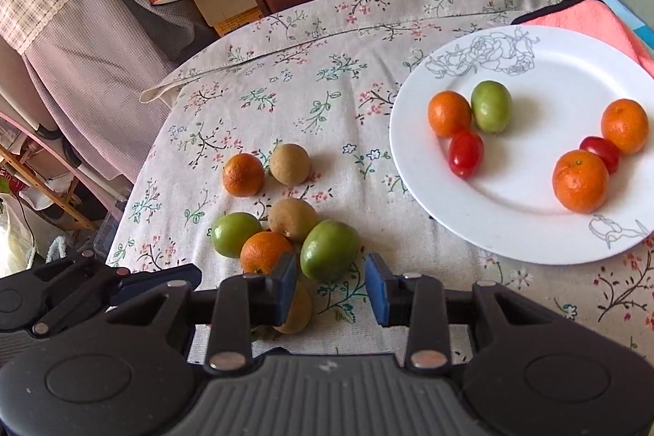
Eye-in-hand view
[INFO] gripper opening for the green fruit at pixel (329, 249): 27 millimetres
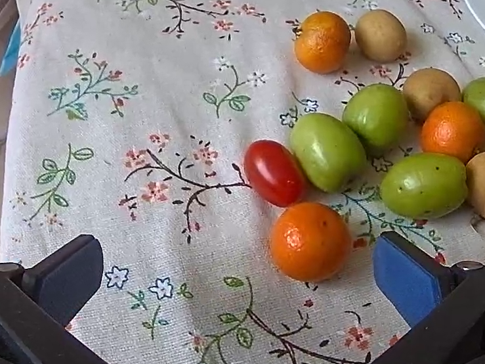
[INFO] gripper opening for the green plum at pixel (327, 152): 34 millimetres
